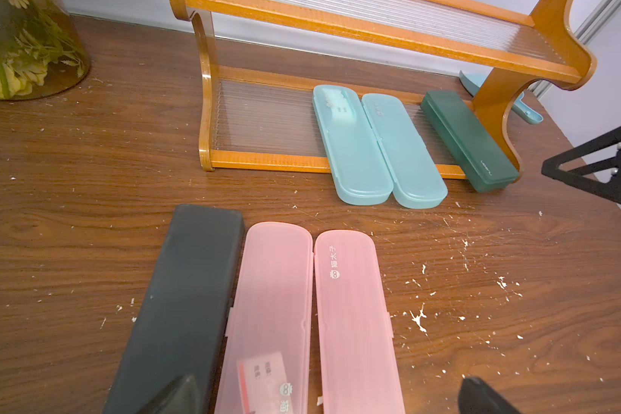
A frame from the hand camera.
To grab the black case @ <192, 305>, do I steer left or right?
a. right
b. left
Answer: b.
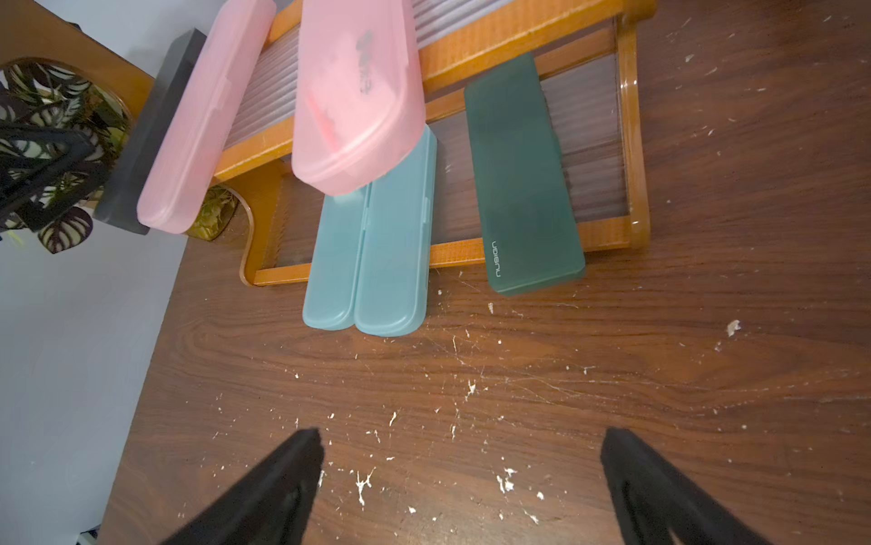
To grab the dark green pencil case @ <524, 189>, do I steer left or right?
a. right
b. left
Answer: a.
